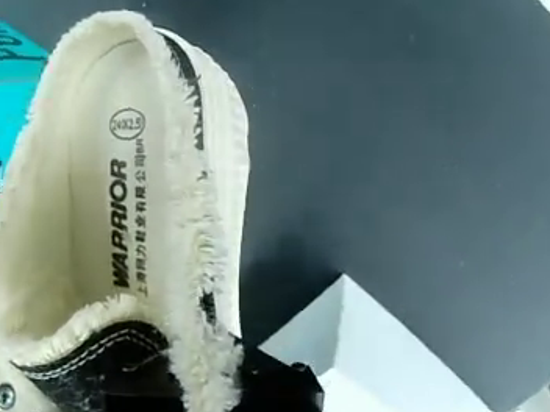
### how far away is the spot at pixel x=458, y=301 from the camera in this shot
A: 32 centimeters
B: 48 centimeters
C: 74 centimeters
A

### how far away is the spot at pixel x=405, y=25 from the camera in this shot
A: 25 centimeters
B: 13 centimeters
A

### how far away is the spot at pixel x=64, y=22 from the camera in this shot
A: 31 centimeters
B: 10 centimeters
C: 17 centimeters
A

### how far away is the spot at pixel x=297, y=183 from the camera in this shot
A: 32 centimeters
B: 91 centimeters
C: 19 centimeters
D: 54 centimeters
A

